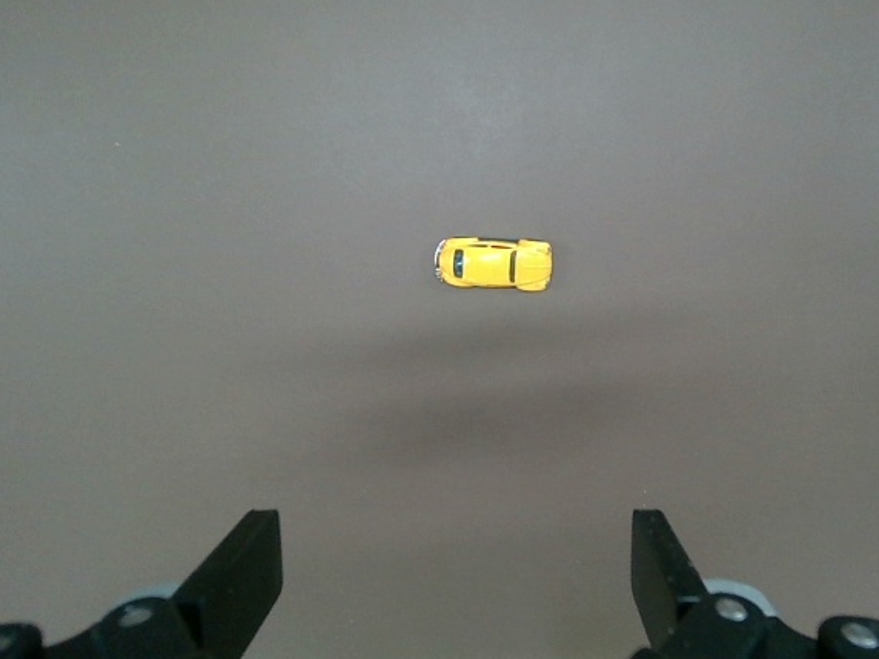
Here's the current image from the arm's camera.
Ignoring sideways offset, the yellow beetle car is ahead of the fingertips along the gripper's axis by 39 centimeters.
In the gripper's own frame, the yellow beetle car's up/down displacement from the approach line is 6 centimeters up.
